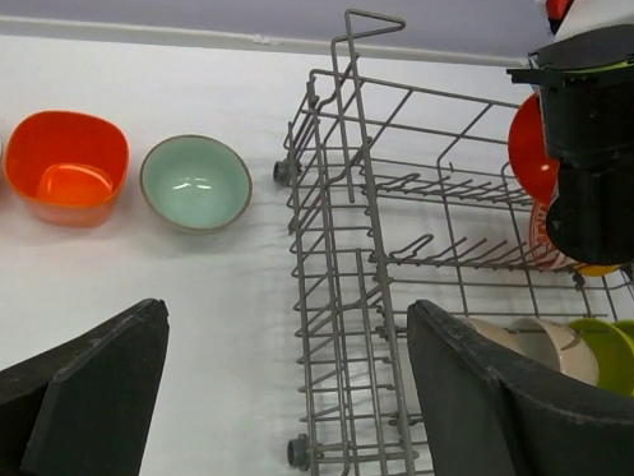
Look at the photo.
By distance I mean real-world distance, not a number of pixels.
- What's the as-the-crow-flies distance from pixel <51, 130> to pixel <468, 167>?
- 553 millimetres.
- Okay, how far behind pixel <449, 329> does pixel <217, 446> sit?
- 371 millimetres.
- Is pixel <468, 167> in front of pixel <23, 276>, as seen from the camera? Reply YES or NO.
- NO.
